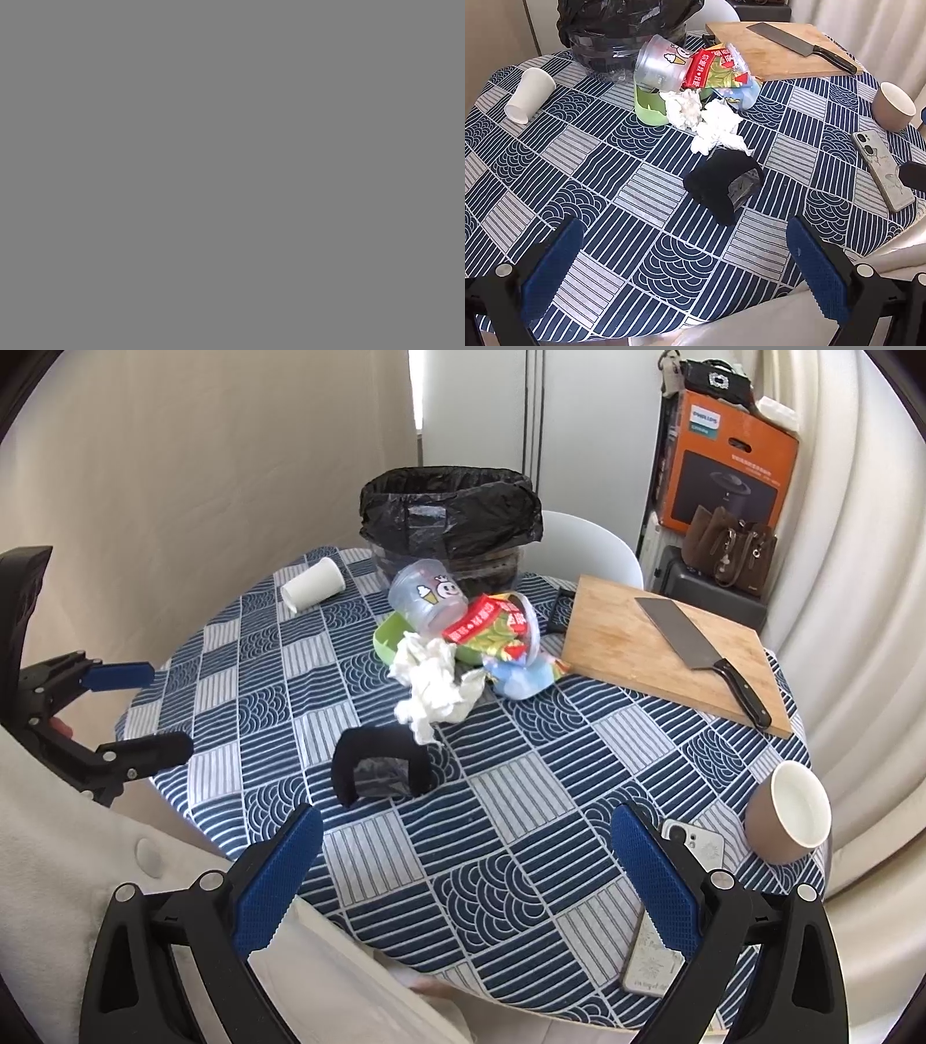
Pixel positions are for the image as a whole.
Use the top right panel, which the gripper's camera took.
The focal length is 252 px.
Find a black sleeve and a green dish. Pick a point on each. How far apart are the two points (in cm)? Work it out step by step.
Black sleeve: at (722, 183), depth ≈ 27.1 cm
Green dish: at (649, 109), depth ≈ 35.2 cm
Gap in the image plane ≈ 13.0 cm
Depth gap = 35.2 - 27.1 = 8.1 cm
Straight-line distance = √(gap in the image plane² + depth gap²) = √(13.0² + 8.1²) = 15.3 cm
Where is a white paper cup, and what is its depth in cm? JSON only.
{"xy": [528, 95], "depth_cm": 37.1}
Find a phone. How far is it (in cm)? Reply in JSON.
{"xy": [882, 168], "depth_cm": 32.6}
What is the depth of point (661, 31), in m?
0.367
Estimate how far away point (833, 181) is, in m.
0.325
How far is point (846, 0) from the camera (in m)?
0.760
